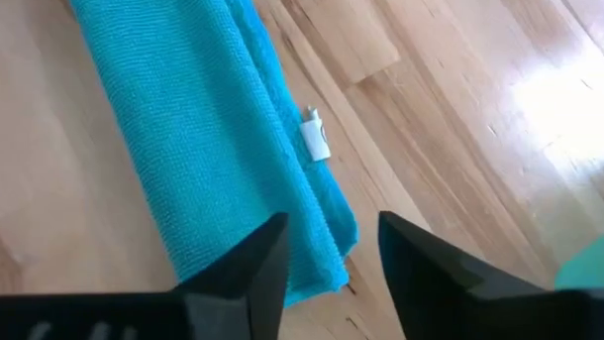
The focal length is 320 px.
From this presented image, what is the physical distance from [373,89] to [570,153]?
0.418ft

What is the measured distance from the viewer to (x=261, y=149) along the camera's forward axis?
134 mm

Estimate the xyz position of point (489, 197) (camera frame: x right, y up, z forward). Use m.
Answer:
(0.103, -0.015, 0.174)

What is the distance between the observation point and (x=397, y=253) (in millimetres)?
87

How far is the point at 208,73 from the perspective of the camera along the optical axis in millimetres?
141

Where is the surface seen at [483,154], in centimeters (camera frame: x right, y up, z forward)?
(10.3, 0.9, 17.9)

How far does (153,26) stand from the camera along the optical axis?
14.5 cm

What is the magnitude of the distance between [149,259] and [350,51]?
0.147 m

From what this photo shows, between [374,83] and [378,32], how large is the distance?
34mm

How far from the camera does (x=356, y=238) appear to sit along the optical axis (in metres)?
0.153

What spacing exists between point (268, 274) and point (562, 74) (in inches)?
9.19

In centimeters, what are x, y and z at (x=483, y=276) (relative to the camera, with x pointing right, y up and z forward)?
(3.6, -2.1, 6.3)

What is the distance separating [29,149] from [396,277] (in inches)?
6.32

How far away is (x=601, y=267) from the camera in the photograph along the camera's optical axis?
17.5 centimetres

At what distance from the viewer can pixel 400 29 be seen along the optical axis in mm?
189

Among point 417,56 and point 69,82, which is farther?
point 417,56

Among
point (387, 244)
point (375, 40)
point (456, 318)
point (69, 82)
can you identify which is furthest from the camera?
point (375, 40)

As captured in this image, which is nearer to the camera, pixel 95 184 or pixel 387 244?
pixel 387 244

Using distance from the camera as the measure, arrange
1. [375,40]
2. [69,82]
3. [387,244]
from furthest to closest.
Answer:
[375,40] > [69,82] > [387,244]

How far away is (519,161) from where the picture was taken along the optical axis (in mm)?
182

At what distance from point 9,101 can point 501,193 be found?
24.8 centimetres

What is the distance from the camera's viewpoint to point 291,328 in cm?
14.3

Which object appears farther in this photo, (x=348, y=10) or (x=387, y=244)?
(x=348, y=10)
